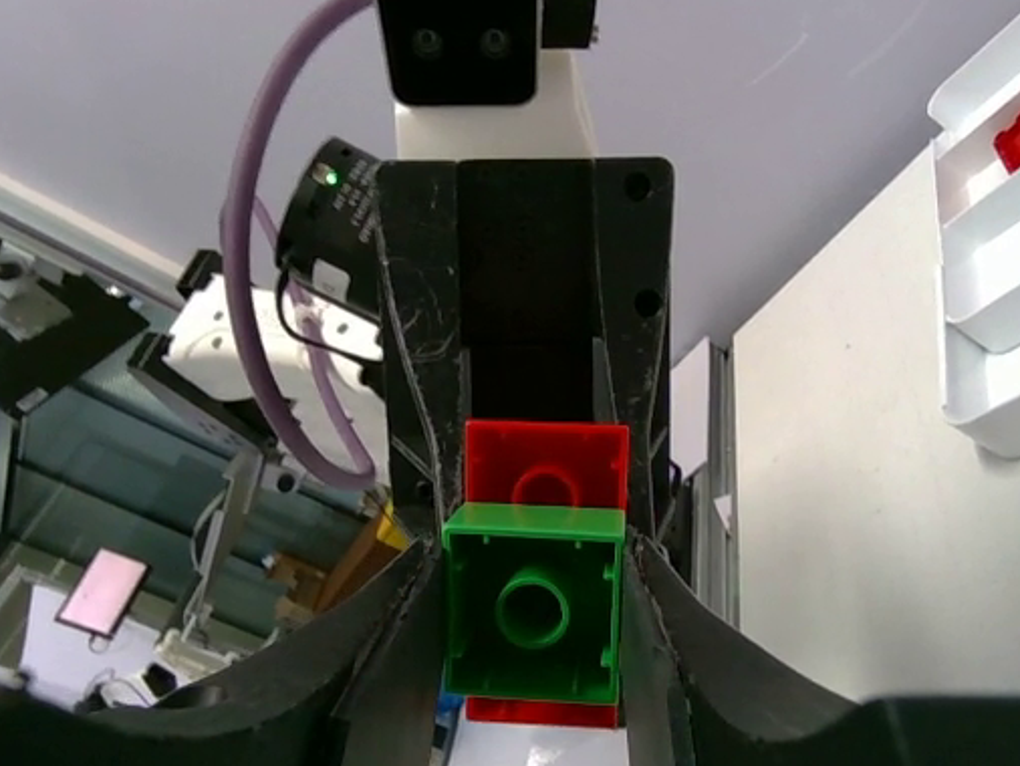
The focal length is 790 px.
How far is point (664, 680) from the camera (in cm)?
8.2
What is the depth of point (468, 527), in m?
0.134
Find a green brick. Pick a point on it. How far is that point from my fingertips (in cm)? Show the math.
Where the fingertips would meet: pixel (537, 549), depth: about 14.9 cm
Green brick: pixel (533, 569), depth: about 13.4 cm
Ahead = object depth - fingertip depth = 13.4 - 14.9 = -1.5 cm
Right of the fingertips: about 0.0 cm
Down from the fingertips: about 0.2 cm
Total distance = sqrt(ahead^2 + right^2 + down^2) = sqrt((-1.5)^2 + 0.0^2 + 0.2^2) = 1.5 cm
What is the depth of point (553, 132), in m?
0.233
